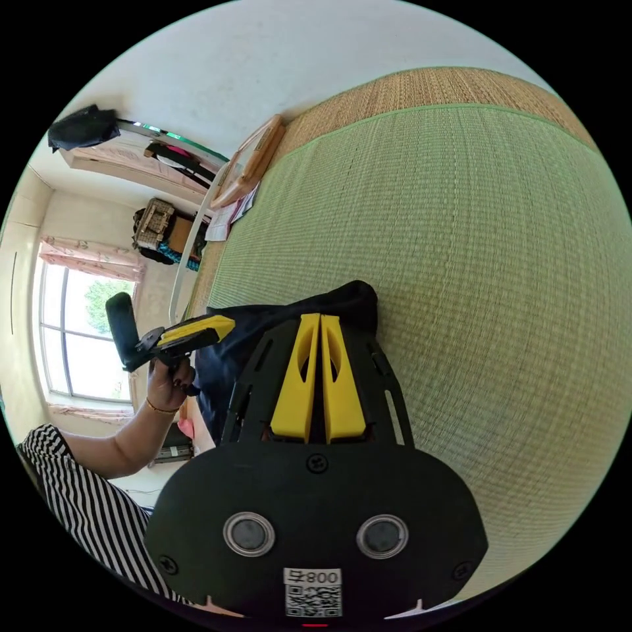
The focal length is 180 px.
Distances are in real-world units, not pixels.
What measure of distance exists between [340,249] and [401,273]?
9.9 cm

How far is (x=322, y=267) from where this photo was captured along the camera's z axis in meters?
0.272

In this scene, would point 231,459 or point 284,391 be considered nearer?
point 231,459

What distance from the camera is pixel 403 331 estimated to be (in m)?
0.185

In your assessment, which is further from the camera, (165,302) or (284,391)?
(165,302)

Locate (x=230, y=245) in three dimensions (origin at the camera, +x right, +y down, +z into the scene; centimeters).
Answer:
(-29.6, -26.2, 55.6)

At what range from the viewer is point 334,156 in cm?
28.6

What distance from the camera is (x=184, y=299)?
8.647ft

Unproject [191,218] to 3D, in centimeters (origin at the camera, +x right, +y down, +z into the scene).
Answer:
(-165.4, -136.4, 186.6)

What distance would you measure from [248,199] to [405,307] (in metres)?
0.601

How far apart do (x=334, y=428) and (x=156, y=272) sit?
3361 mm

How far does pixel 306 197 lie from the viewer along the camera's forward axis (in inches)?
12.73

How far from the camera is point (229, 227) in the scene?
58.6cm

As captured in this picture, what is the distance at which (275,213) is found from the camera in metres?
0.393

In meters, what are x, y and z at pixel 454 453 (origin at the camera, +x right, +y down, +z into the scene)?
(0.134, 0.128, 0.125)

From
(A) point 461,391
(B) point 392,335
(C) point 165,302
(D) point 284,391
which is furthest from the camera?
(C) point 165,302

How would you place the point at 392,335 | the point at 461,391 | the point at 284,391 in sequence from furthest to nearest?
the point at 392,335 → the point at 461,391 → the point at 284,391

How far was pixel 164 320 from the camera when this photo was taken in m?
2.497

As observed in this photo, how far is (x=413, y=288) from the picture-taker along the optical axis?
0.599ft

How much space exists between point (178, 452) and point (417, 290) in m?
4.370

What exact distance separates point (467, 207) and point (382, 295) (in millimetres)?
148

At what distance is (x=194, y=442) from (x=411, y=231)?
4.262 metres

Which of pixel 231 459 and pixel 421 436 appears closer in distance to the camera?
pixel 231 459
